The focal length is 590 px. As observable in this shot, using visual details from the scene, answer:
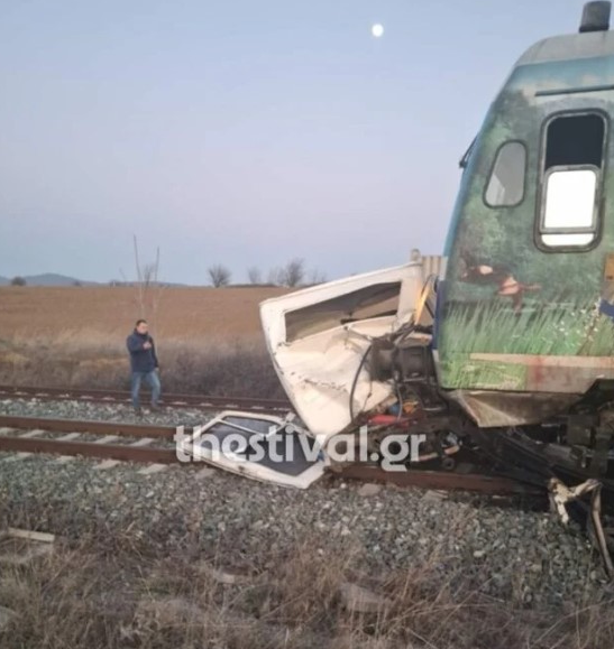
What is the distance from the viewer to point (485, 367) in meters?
4.29

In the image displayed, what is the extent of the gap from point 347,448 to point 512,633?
270cm

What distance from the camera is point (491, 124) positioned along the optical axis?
4.34 metres

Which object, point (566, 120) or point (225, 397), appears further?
point (225, 397)

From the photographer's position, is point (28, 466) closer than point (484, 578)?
No

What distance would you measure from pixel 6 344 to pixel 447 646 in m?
21.9

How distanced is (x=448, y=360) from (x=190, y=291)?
190 feet

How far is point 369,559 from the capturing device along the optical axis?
4.38 meters

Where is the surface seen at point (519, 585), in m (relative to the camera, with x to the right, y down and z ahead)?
(1.43, 1.76, 3.89)

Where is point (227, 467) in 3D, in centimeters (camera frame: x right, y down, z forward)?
(-83, 150, 620)

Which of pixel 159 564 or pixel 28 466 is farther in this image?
pixel 28 466

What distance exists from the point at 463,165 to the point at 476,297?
174 centimetres

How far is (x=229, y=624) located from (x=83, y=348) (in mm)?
17541

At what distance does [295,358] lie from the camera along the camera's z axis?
5.82 meters

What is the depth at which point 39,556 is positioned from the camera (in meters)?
4.19

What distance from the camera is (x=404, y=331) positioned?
18.7 ft

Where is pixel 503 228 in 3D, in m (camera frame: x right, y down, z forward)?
(1.42, -0.70, 4.25)

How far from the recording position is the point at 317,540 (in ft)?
14.9

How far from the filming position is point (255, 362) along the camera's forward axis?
569 inches

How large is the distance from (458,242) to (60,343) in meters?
19.0

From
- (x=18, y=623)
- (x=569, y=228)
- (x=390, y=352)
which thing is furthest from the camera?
(x=390, y=352)

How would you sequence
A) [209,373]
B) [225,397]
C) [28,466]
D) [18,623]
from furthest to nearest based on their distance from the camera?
[209,373]
[225,397]
[28,466]
[18,623]

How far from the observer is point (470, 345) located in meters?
4.33
